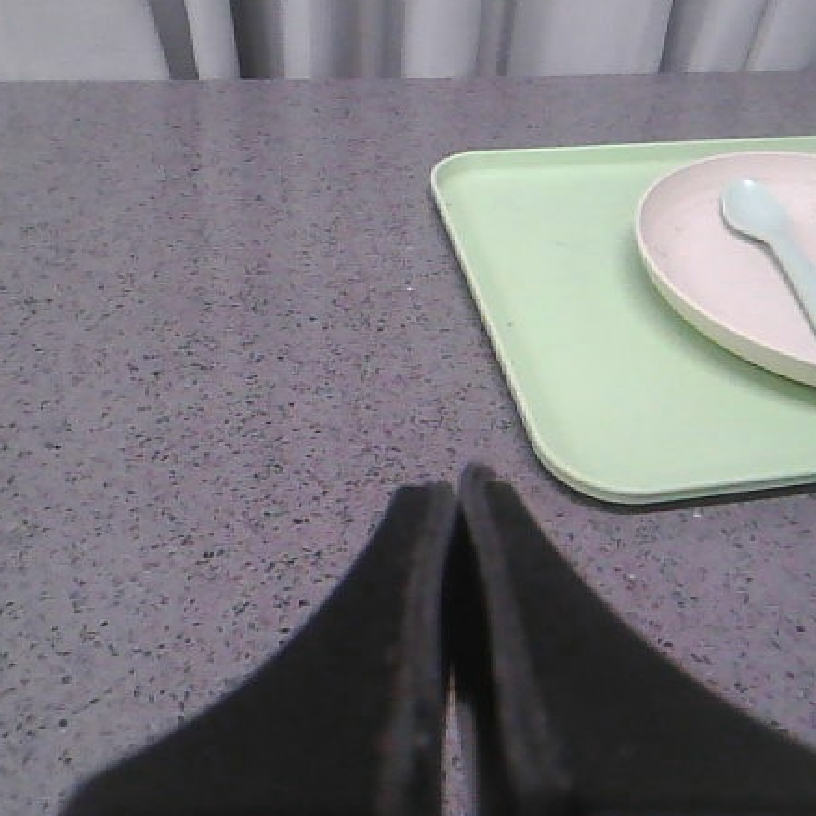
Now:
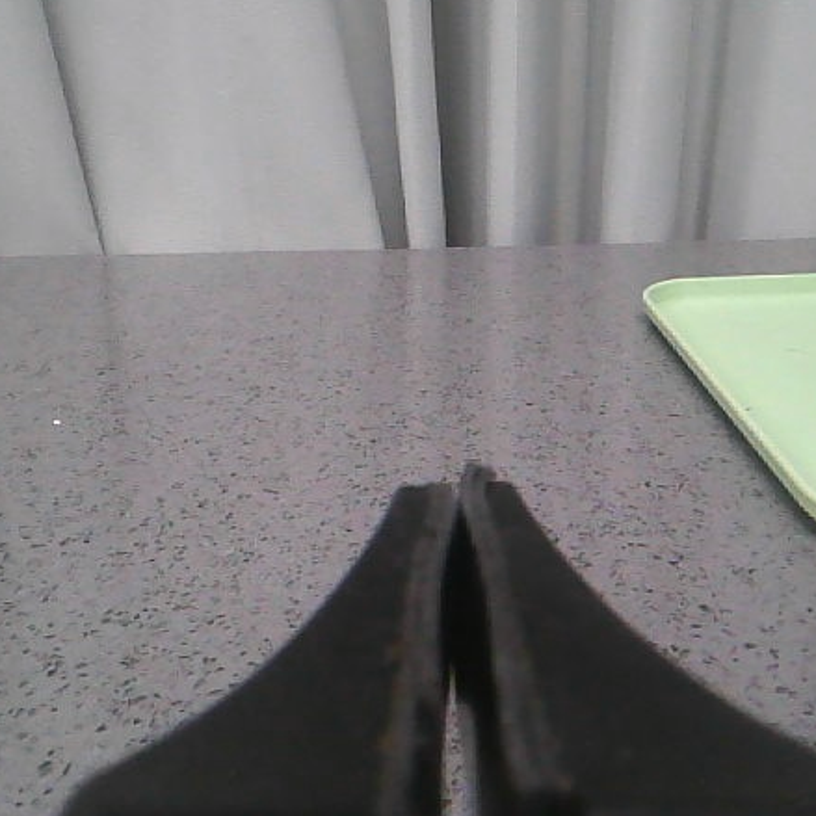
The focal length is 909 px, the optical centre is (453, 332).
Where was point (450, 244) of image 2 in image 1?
[244, 74]
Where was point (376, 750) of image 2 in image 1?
on the gripper
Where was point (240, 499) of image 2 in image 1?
[23, 455]
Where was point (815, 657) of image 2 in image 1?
hidden
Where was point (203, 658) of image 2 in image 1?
out of view
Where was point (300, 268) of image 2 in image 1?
[75, 109]
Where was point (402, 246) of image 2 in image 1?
[190, 76]
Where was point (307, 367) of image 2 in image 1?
[87, 267]
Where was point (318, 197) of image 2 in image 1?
[89, 21]
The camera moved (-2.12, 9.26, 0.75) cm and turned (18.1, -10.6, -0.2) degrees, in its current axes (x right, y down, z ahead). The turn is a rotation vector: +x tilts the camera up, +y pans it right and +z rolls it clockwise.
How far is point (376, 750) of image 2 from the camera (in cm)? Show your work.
In image 1: it moves with the camera, so can't triangulate
Depth ≈ 6.3 cm
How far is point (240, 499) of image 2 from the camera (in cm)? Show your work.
In image 1: (23, 455)
Lens distortion: small
Without the rotation = (23, 455) rotated by (-18.1, 10.6, 0.2) degrees = (184, 750)
Disparity in y = 750 − 499 = 251 px
Pixels from centre = 750 − 332 = 418 px
Depth = (focal length × move down − pixels from centre × move ahead) ÷ disparity = (909 × 9.26 − 418 × 0.75) ÷ 251 = (8417.34 − 313.5) ÷ 251 = 8103.84 ÷ 251 = 32.3 cm
